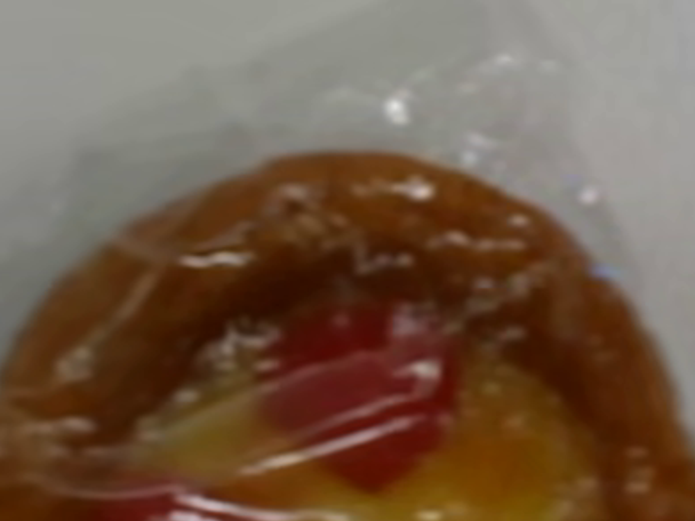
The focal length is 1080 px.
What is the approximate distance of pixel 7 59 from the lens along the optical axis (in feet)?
0.39

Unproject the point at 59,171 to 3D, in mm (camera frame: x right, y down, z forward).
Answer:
(-32, -10, 120)

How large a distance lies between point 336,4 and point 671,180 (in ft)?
0.13

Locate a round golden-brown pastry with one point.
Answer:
(333,422)

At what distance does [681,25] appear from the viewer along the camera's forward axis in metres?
0.11

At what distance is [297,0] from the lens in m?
0.12

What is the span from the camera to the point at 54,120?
0.12 metres

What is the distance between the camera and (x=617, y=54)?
0.367 ft

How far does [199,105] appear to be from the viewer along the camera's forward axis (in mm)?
119

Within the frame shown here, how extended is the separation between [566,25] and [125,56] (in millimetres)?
47

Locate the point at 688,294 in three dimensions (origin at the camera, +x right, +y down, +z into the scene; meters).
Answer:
(0.034, 0.003, 0.110)

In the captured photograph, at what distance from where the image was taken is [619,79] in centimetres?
11.2

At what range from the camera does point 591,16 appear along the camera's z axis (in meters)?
0.11
